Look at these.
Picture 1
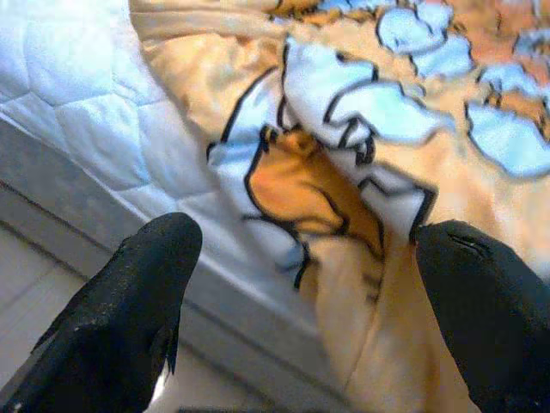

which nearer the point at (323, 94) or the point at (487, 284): The point at (487, 284).
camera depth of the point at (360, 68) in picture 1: 12.0 inches.
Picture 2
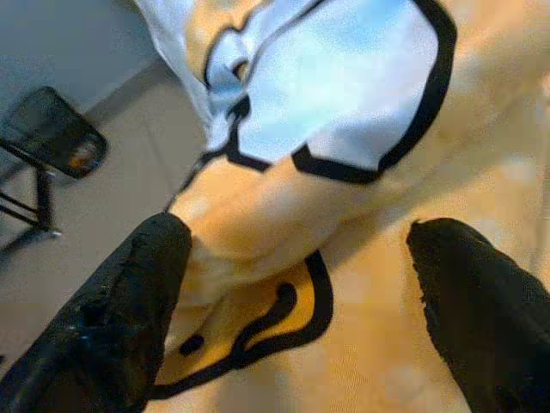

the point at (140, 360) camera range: 2.6 inches.
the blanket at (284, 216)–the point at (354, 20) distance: 2.7 inches.
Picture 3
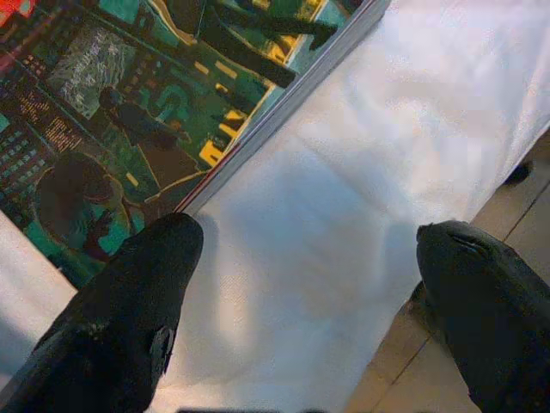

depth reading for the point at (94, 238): 4.6 inches.
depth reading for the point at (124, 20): 4.5 inches.
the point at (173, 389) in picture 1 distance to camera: 28.0 inches.
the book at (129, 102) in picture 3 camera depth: 4.5 inches.
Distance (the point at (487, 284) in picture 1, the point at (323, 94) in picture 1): 9.7 inches.
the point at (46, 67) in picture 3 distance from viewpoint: 4.7 inches.
